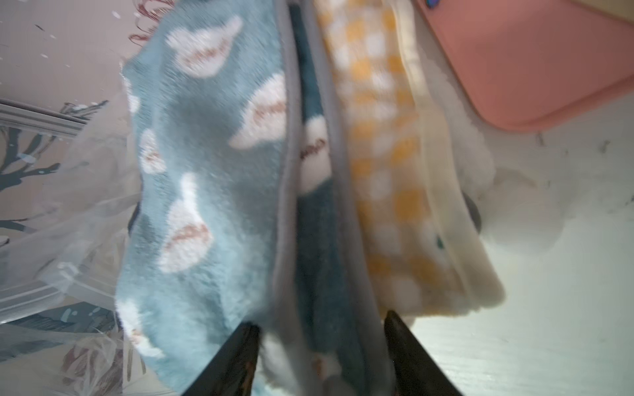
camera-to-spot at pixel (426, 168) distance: 0.090 meters.
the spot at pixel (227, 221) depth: 0.094 meters.
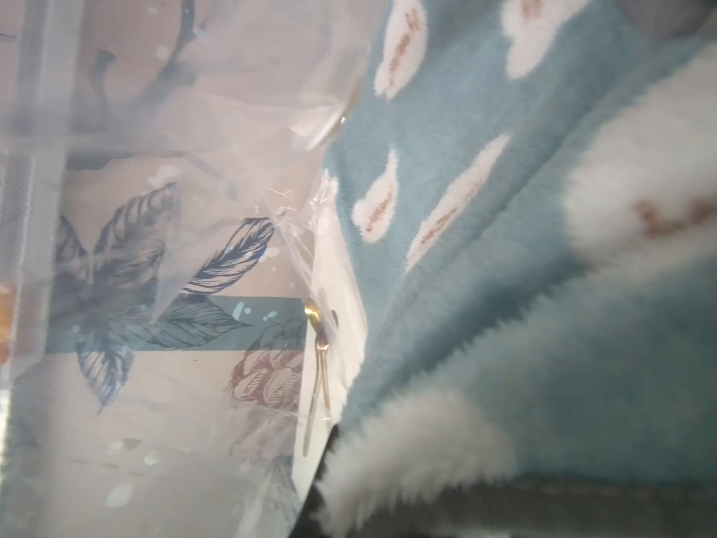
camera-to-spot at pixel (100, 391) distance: 0.422 meters.
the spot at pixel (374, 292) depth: 0.227 meters.
